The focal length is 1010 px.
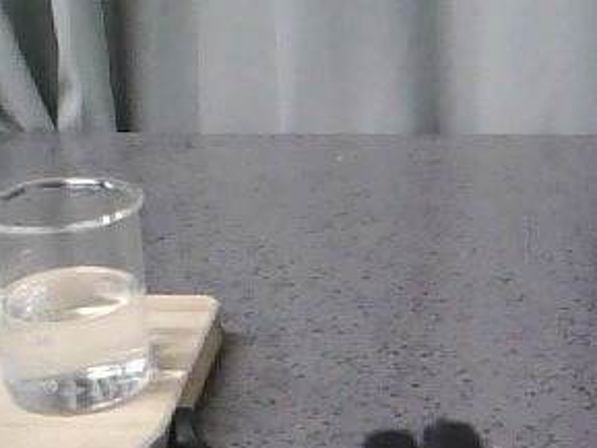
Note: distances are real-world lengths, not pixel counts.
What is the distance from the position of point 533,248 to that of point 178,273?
6.63 inches

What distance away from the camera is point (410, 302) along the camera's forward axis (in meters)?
0.43

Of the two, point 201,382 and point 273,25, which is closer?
point 201,382

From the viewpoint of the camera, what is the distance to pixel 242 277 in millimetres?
463

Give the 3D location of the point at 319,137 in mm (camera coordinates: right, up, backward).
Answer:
(14, 60, -697)

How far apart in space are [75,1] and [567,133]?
340mm

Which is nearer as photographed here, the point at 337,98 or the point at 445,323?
the point at 445,323

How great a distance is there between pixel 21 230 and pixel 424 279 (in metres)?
0.21

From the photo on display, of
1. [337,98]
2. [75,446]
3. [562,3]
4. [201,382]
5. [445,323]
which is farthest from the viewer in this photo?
[337,98]

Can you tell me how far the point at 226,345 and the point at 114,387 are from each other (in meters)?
0.08

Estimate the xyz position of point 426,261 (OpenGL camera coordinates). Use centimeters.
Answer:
(6.0, -1.8, -47.3)

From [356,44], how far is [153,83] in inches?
5.78

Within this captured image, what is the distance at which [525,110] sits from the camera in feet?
2.27

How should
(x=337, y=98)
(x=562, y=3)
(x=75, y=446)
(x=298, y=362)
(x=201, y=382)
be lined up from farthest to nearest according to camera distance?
1. (x=337, y=98)
2. (x=562, y=3)
3. (x=298, y=362)
4. (x=201, y=382)
5. (x=75, y=446)

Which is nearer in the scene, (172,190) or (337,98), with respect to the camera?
(172,190)

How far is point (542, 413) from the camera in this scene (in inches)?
13.13

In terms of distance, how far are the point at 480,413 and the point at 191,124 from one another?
0.44 m

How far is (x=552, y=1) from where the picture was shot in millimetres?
662

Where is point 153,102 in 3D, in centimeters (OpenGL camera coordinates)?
(-10.1, 8.6, -73.5)

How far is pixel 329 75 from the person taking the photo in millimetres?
701

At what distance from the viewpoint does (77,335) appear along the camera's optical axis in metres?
0.31

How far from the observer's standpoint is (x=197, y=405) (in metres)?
0.35

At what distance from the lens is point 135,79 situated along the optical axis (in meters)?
0.73
